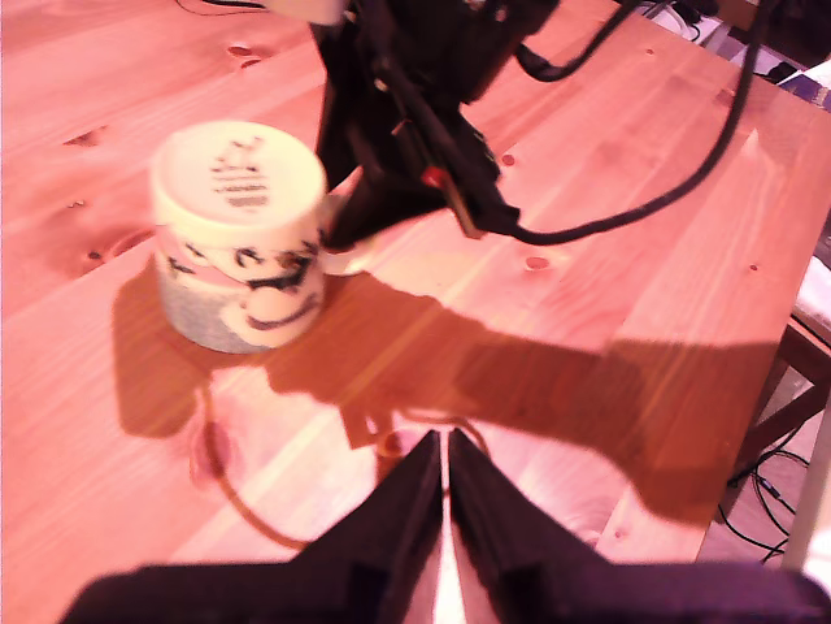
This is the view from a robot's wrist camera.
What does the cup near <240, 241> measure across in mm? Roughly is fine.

77 millimetres

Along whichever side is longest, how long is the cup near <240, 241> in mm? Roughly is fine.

108 millimetres

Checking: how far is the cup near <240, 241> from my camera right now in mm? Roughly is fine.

241 millimetres

